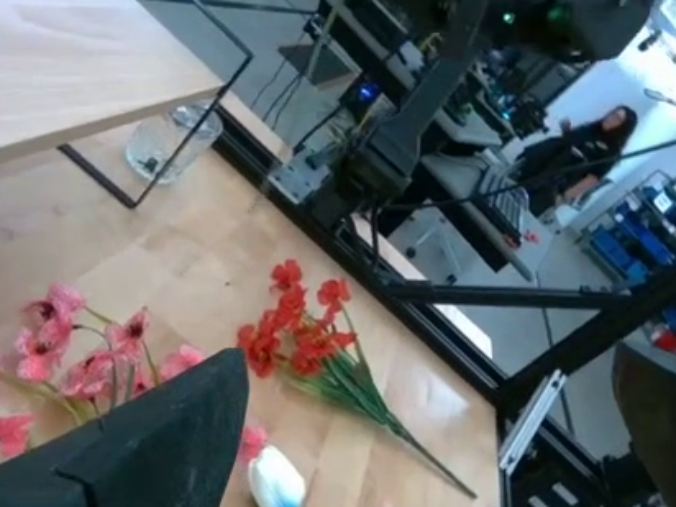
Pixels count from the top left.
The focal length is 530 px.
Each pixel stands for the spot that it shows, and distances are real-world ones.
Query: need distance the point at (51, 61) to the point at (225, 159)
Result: Approximately 38.1 centimeters
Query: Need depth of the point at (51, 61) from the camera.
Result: Approximately 29.0 centimeters
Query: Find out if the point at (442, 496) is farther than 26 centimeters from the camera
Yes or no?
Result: Yes
